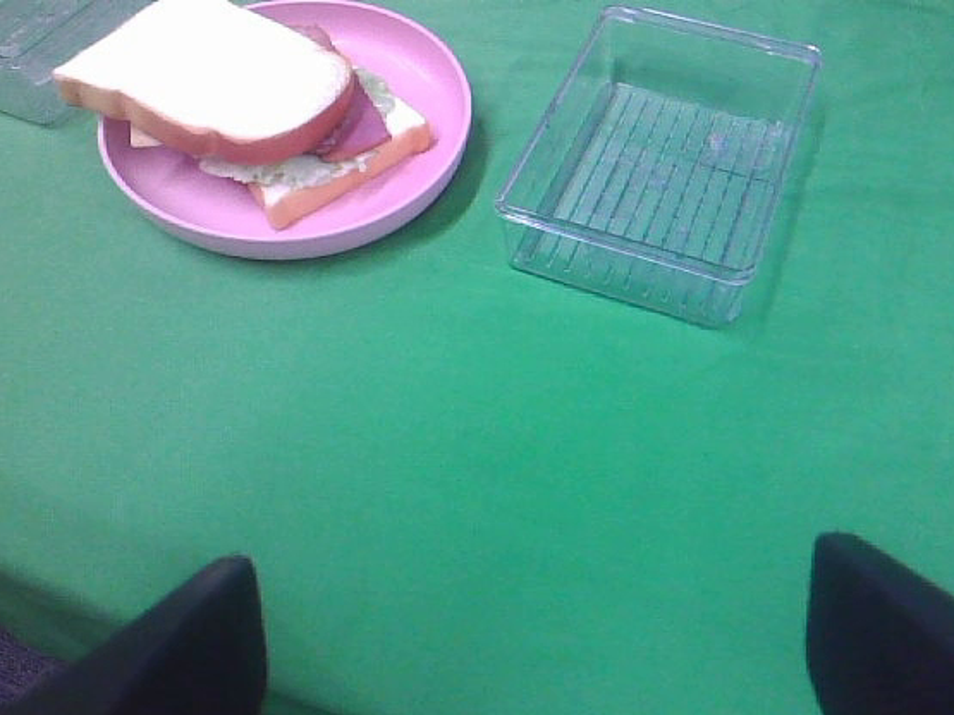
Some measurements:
Input: wrist view, fingers at the white bread slice at (207,76), up or down? Use a full sentence.
Output: In the camera picture, the jaws need to travel toward the white bread slice at (207,76) by going up.
Input: Along the approach vector, what's the offset from the TCP to the white bread slice at (207,76)? Use a full sentence.
Output: The approach-axis offset between the TCP and the white bread slice at (207,76) is 0.390 m.
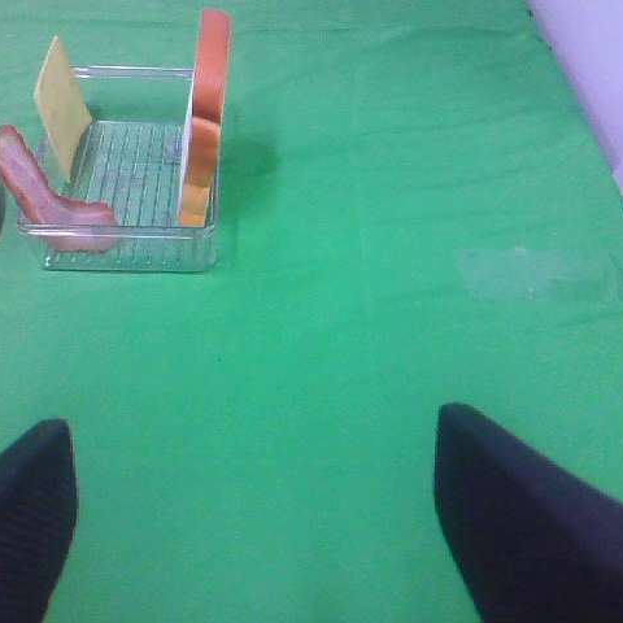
Input: Along the approach vector, what's the offset from the TCP to the bacon strip at (16,165)? Use a full sentence.
Output: The approach-axis offset between the TCP and the bacon strip at (16,165) is 0.330 m.
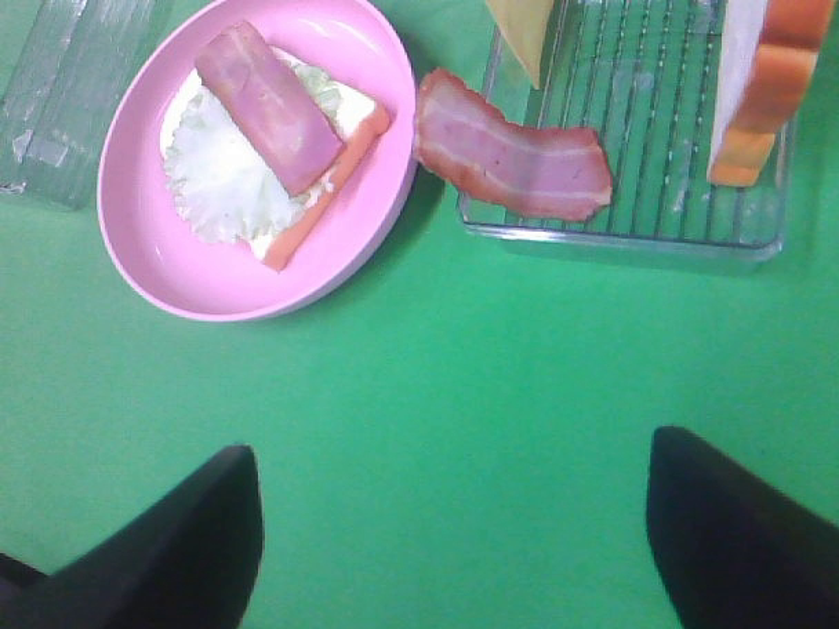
Input: Along the approach vector, what's the offset from the TCP to the bacon strip at (522,168)? Use a full sentence.
Output: The approach-axis offset between the TCP and the bacon strip at (522,168) is 0.238 m.
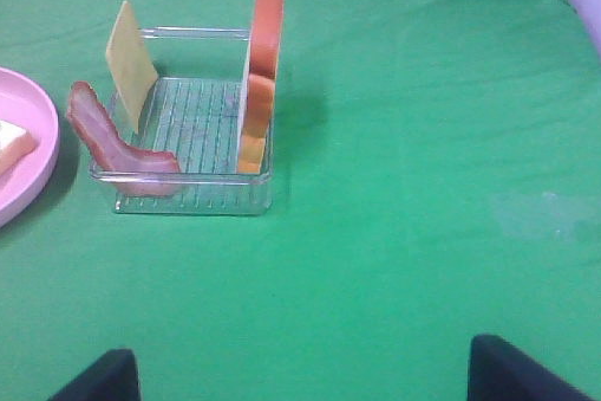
Input: Along the approach vector, what's the offset from the TCP to the bacon strip at (95,127)? Use a full sentence.
Output: The approach-axis offset between the TCP and the bacon strip at (95,127) is 0.333 m.
